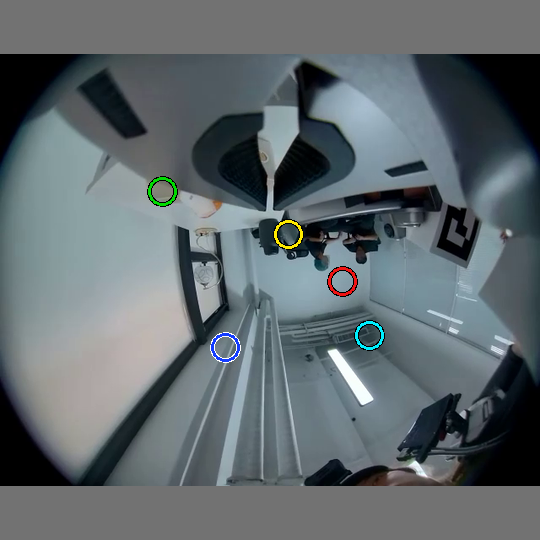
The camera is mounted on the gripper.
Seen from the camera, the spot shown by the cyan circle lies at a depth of 2.8 m.
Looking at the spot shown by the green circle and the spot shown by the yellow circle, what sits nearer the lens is the spot shown by the green circle.
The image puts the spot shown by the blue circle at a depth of 1.1 m.
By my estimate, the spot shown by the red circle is 3.1 m from the camera.
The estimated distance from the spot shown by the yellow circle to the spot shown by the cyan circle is 3.5 m.
